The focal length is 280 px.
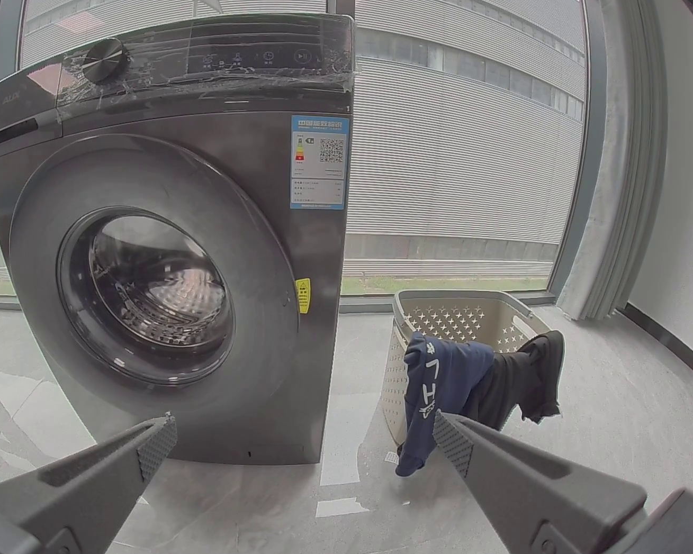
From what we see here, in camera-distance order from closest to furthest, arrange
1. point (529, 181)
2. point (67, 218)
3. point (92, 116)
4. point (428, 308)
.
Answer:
point (92, 116) → point (67, 218) → point (428, 308) → point (529, 181)

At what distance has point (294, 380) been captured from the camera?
444 mm

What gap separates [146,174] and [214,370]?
0.300m

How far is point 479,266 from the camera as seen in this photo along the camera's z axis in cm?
144.0

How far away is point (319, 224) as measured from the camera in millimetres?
341

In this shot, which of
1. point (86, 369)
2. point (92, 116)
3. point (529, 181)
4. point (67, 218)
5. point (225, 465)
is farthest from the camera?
point (529, 181)

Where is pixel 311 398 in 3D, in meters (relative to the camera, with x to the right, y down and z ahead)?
(-0.060, 0.220, 0.471)

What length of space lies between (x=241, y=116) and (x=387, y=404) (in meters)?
0.757

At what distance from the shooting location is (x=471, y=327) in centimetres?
81.2

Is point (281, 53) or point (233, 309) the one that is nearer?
point (281, 53)

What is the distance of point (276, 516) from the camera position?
45.6cm

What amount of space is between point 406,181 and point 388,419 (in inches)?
36.51

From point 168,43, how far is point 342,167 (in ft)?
0.835

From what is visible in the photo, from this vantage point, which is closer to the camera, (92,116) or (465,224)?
(92,116)

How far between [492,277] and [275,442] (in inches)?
55.91

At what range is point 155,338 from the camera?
1.453ft

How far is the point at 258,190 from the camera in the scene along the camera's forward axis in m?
0.307

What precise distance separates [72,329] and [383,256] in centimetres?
116.6

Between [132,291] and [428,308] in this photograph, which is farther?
[428,308]

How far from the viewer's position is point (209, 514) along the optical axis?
1.387 feet

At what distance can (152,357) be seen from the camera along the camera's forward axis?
0.418 metres

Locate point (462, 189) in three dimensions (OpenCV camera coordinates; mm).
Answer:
(551, -403, 1235)

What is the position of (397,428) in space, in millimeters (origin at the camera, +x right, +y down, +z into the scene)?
(141, 387, 660)
